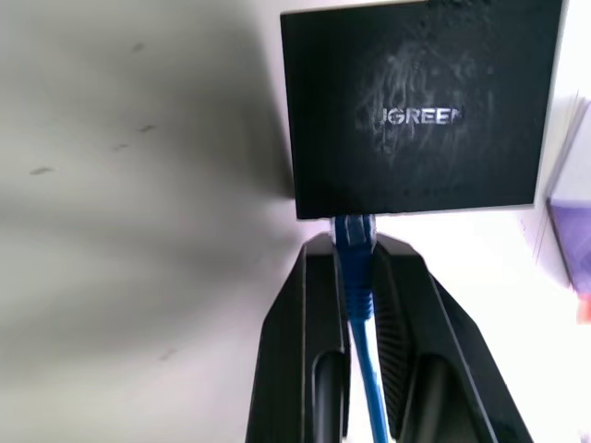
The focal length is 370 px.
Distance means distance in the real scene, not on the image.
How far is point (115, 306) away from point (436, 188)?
0.232 ft

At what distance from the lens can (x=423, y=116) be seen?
0.234 feet

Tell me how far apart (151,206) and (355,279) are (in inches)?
1.97

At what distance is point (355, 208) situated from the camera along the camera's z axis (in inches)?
3.00

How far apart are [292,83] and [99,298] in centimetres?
5.8

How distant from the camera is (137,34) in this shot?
7.6 cm

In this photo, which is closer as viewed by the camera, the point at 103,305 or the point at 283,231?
the point at 103,305

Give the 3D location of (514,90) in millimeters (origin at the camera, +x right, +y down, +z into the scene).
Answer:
(43, -25, 68)

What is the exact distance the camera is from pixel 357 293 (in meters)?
0.089

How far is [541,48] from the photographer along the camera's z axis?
66 millimetres

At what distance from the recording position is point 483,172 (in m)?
0.072

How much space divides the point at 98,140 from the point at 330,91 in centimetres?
4.7

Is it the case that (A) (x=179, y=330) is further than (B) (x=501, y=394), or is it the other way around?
(A) (x=179, y=330)

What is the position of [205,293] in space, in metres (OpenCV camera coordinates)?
(-0.020, 0.017, 0.087)

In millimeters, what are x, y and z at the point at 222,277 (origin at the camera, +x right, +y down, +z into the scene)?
(-17, 14, 90)

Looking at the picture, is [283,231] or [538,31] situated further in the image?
[283,231]

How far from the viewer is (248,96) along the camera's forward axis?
9.2cm

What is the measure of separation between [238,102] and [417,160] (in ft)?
0.150

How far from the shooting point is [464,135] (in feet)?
0.233

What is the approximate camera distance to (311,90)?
0.070 metres

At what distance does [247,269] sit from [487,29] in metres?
0.073
